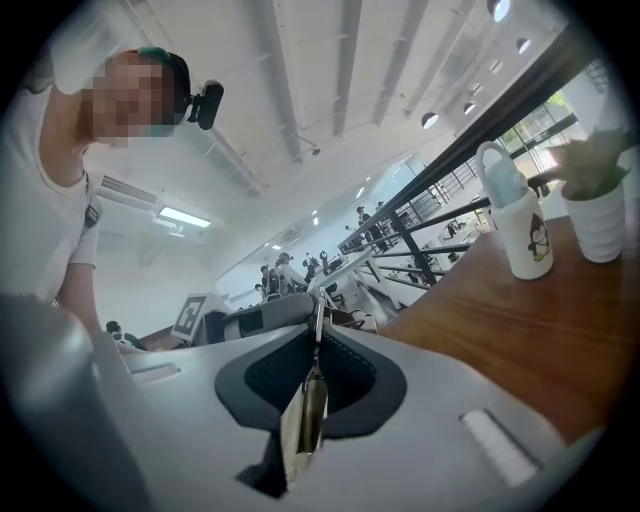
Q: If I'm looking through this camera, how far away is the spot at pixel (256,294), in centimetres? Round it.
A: 526
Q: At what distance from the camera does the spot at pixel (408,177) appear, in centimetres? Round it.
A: 498
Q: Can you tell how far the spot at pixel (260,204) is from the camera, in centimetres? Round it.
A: 385
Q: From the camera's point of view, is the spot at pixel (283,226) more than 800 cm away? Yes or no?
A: no
